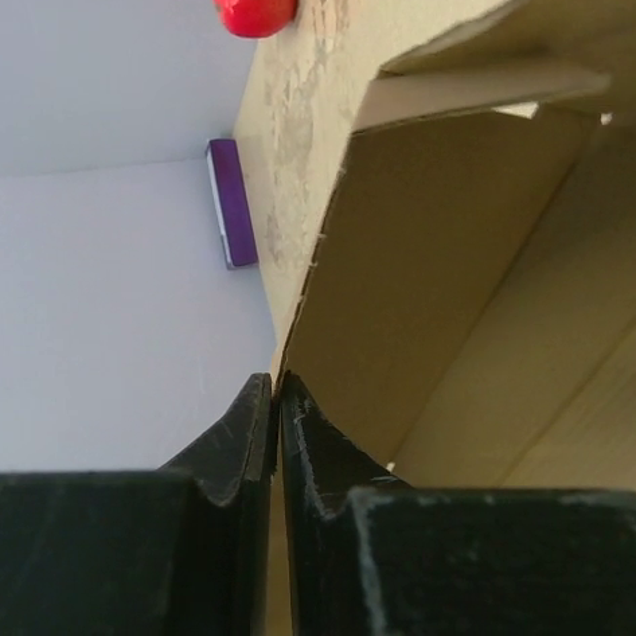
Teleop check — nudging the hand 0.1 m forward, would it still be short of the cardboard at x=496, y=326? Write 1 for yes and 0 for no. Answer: 0
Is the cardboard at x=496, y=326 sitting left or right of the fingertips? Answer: Hmm, right.
